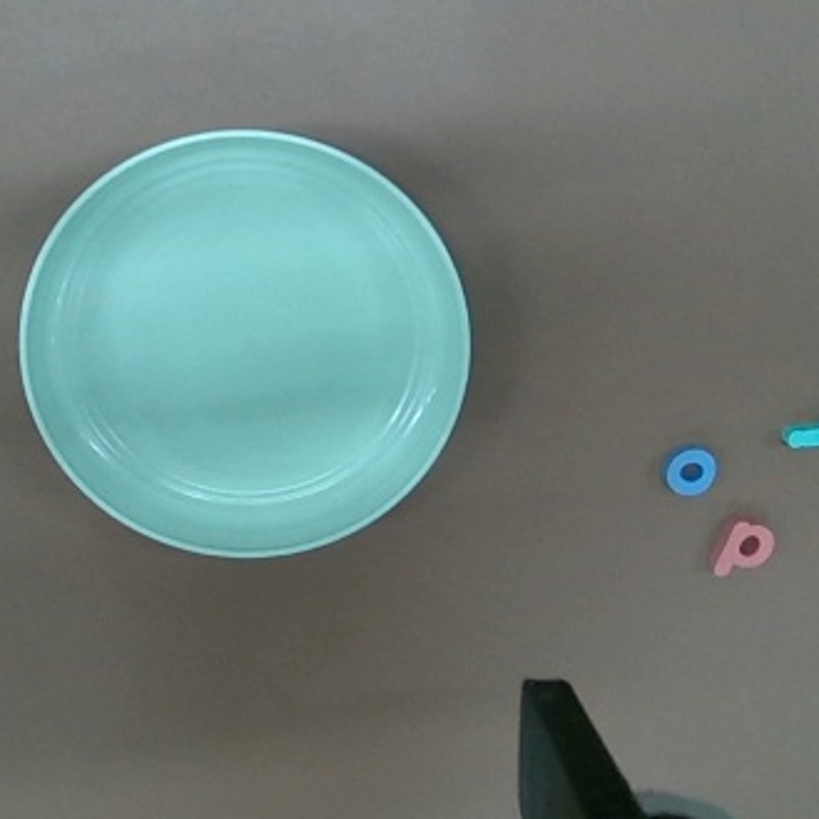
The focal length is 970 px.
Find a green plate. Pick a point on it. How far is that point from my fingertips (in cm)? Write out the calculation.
Where the fingertips would meet: at (238, 701), depth ≈ 16.4 cm
Green plate: at (245, 314), depth ≈ 44.2 cm
Ahead = object depth − fingertip depth = 44.2 − 16.4 = 27.8 cm
Right of the fingertips ≈ -1.4 cm
Down from the fingertips ≈ -7.2 cm
Straight-line distance = √(ahead² + right² + down²) = √(27.8² + (-1.4)² + (-7.2)²) = 28.8 cm
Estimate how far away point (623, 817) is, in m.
0.114
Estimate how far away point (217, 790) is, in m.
0.525
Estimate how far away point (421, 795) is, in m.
0.531
